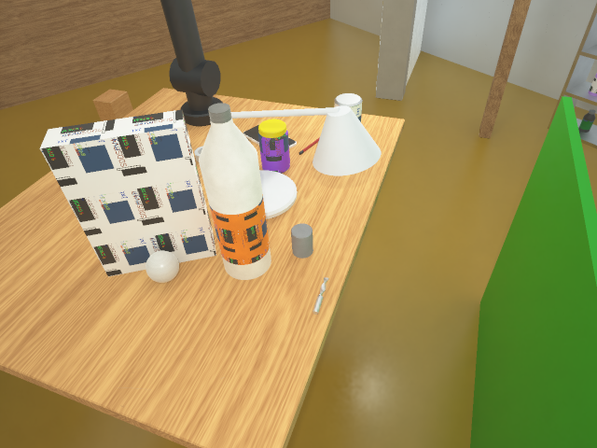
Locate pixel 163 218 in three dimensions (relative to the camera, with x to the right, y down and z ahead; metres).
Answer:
(-0.230, -0.009, 0.717)

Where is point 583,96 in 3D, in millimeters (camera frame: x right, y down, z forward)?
(1467, -656, 2163)

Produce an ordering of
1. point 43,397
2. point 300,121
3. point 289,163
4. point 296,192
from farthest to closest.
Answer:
point 43,397 → point 300,121 → point 289,163 → point 296,192

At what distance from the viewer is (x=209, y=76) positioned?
111.4 cm

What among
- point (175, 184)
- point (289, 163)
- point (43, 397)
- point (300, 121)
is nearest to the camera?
point (175, 184)

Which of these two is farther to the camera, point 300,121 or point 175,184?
point 300,121

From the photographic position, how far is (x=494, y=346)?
1127mm

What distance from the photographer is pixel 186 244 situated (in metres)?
0.765

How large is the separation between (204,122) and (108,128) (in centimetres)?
56.4

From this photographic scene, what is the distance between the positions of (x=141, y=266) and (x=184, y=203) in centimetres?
16.6

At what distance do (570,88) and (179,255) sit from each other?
2337mm

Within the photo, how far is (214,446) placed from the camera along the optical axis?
54.6 cm

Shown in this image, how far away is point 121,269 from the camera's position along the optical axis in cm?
76.9

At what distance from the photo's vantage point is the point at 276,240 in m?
0.825

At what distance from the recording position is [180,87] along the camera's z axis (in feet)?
3.705

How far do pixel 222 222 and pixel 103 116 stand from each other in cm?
222.3

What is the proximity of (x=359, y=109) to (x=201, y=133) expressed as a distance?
0.439 m

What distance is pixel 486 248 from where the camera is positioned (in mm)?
1714

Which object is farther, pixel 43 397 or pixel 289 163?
pixel 43 397

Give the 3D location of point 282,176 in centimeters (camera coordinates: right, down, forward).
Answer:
(-3.7, -10.7, 95.1)

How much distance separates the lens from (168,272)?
726mm

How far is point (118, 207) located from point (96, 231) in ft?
0.209
